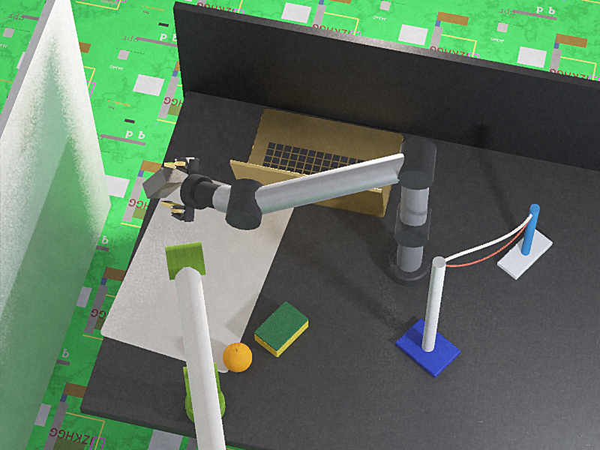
In the real scene, the sponge seen at (281, 328) and the block seen at (163, 183) are separated by 0.41 m, point to point.
In this image, the depth of the laptop seen at (317, 154) is roughly 3.79 m.
The camera's distance to the spot at (388, 237) comes out to 3.70 m.
From where the picture was taken, the block seen at (163, 183) is about 3.44 m away.
The camera sees the sponge seen at (281, 328) at a depth of 3.54 m.
Measured in 3D, the distance from the laptop seen at (317, 154) to the spot at (193, 373) is 0.92 m.
From the lens, the spot at (280, 319) is about 3.55 m away.
The depth of the spot at (254, 352) exceeds that of the spot at (193, 373) by 0.54 m.
